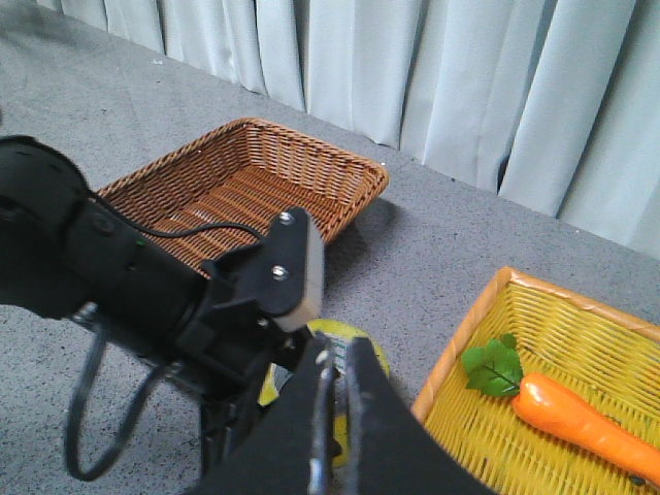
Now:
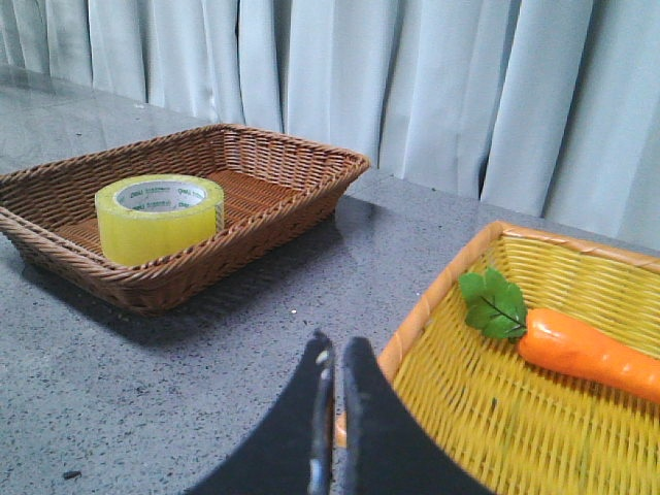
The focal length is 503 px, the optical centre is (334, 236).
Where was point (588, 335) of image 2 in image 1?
[572, 408]
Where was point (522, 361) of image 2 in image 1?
[514, 414]
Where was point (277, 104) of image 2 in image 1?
[298, 72]
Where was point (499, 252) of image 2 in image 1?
[505, 299]
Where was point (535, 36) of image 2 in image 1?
[565, 51]
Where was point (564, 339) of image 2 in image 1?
[551, 409]
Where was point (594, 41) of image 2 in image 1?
[627, 56]
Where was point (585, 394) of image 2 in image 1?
[564, 450]
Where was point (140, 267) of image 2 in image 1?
hidden
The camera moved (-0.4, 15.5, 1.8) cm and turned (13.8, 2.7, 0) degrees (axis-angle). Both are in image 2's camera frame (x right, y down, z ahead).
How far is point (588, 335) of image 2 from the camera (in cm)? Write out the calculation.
Match in image 1: (572, 408)
Lens distortion: small
Corrected for the turn = (572, 408) rotated by (-13.8, -2.7, 0) degrees = (570, 553)
Disparity in y = 553 - 335 = 218 px
Pixels from centre = 553 - 236 = 317 px
Depth = (focal length * move down - pixels from centre * move ahead) / disparity = (503 * 15.5 - 317 * 1.8) / 218 = (7796.5 - 570.6) / 218 = 7225.9 / 218 = 33.1 cm
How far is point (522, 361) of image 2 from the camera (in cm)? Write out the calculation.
Match in image 1: (514, 414)
Lens distortion: small
Corrected for the turn = (514, 414) rotated by (-13.8, -2.7, 0) degrees = (508, 562)
Disparity in y = 562 - 361 = 201 px
Pixels from centre = 562 - 236 = 326 px
Depth = (focal length * move down - pixels from centre * move ahead) / disparity = (503 * 15.5 - 326 * 1.8) / 201 = (7796.5 - 586.8) / 201 = 7209.7 / 201 = 35.9 cm
